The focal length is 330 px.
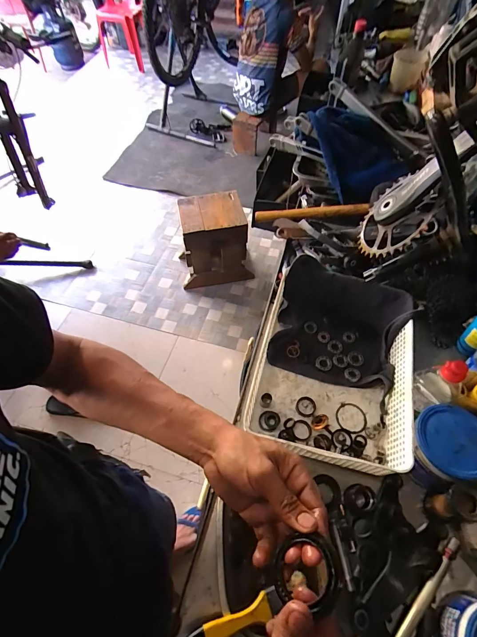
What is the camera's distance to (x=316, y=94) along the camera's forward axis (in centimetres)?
150.3

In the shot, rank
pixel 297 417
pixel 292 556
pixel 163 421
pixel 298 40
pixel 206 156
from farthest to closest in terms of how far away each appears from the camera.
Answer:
pixel 206 156 > pixel 298 40 > pixel 297 417 > pixel 163 421 > pixel 292 556

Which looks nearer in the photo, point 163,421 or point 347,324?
point 163,421

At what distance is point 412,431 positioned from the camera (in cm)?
48.8

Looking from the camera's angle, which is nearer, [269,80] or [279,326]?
[279,326]

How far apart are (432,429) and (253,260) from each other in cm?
156.5

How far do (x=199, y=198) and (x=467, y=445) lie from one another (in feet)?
4.719

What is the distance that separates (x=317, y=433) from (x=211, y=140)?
2.510 meters

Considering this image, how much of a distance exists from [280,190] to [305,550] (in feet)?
3.972

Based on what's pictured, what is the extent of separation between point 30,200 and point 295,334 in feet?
7.617

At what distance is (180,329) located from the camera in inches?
65.00

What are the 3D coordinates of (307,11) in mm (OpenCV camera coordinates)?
(423, -1878, 2018)

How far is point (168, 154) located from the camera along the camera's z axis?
2.478 m

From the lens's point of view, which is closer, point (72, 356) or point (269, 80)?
point (72, 356)

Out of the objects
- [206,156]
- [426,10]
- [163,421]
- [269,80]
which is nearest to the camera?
[163,421]

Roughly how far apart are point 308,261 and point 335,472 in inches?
14.62

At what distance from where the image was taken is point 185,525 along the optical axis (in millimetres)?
1154

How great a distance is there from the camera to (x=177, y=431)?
366mm

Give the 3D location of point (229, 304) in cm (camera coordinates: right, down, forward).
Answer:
(-4.8, -7.2, 174.4)

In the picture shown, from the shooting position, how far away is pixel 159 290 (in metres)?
1.771

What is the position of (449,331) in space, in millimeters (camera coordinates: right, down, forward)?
(416, 26, 649)

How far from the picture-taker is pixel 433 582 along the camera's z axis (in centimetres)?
42.7

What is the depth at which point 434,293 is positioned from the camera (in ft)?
2.179
